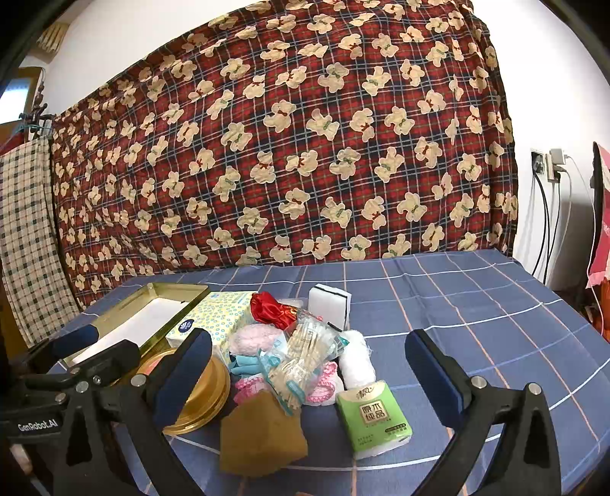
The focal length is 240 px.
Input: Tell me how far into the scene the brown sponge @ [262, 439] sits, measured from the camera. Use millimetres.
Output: 127 millimetres
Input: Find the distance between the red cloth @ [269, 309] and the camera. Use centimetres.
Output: 25.0 centimetres
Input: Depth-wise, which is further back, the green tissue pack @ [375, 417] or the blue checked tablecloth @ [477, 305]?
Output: the blue checked tablecloth
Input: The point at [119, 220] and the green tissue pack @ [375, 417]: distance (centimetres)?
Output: 81.0 centimetres
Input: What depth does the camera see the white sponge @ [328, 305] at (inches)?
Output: 12.0 inches
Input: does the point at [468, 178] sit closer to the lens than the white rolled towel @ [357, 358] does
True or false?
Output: false
